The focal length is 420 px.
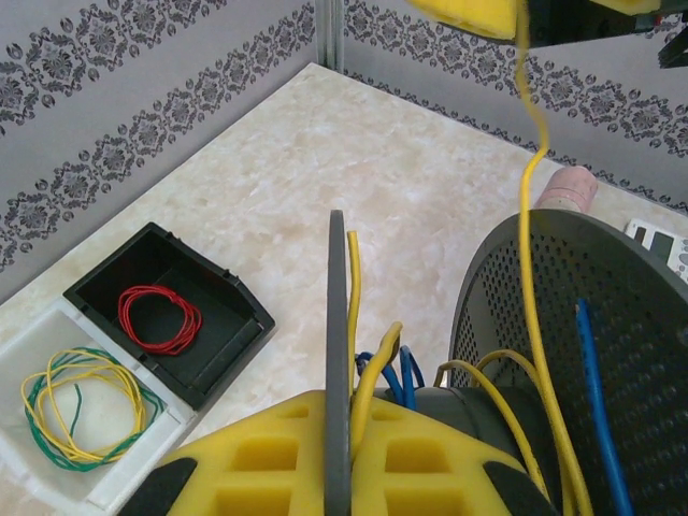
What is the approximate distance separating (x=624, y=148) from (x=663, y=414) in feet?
2.238

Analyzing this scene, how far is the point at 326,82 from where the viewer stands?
0.761 meters

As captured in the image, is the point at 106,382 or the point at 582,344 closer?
the point at 582,344

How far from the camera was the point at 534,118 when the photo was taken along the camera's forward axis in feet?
2.229

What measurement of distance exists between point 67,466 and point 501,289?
0.425 m

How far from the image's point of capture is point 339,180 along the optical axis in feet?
2.055

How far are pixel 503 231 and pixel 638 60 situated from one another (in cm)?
56.8

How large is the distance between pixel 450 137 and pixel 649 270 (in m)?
0.630

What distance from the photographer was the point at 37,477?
339mm

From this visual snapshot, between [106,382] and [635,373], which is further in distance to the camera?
[106,382]

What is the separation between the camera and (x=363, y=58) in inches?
31.25

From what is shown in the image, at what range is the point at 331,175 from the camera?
0.631 m

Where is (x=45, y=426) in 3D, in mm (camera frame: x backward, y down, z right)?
(-417, 164, -290)

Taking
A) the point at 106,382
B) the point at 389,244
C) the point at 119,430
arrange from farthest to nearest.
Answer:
the point at 389,244
the point at 106,382
the point at 119,430

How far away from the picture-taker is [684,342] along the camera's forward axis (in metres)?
0.085

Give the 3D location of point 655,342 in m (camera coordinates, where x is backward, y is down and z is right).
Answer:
(-0.090, 0.017, 0.069)

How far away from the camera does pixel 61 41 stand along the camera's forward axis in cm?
44.0

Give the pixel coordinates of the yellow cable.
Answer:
[525, 205]
